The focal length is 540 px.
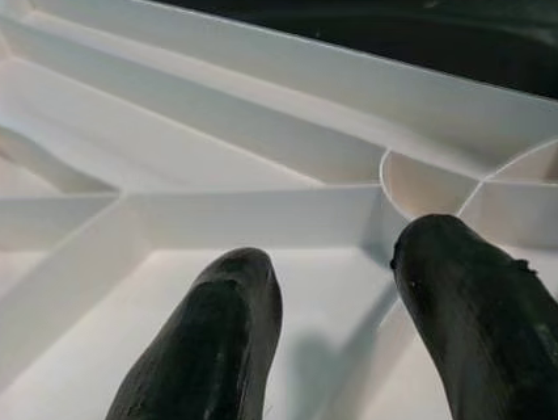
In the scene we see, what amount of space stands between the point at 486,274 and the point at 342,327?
89mm

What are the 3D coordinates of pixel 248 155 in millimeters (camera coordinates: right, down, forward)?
(-13, -24, 230)

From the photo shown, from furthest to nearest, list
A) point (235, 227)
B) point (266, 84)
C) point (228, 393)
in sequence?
point (266, 84), point (235, 227), point (228, 393)

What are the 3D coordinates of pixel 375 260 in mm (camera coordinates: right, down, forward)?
(32, 17, 176)

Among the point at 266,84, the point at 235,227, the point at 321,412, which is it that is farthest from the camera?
the point at 266,84

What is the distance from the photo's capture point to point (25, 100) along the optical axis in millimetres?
293

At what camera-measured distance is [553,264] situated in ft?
0.540

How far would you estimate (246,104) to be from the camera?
0.741 ft

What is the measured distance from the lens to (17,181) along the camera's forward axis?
9.40 inches

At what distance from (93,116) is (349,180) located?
0.145 metres

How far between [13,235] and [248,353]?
0.548ft

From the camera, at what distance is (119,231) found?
19.1cm

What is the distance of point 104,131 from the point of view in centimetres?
26.0

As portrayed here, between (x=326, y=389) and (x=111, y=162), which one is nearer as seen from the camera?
(x=326, y=389)

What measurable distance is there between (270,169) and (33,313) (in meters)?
0.103

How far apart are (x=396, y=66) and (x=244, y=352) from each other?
0.564 feet

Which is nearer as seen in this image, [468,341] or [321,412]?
[468,341]

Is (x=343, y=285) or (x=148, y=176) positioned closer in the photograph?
(x=343, y=285)

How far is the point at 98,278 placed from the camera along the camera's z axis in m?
0.187

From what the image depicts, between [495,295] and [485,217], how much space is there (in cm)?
10.8

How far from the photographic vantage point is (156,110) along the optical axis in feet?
0.866

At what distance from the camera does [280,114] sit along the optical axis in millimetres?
215

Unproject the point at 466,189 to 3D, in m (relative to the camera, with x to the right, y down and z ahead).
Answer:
(0.060, -0.007, 0.168)
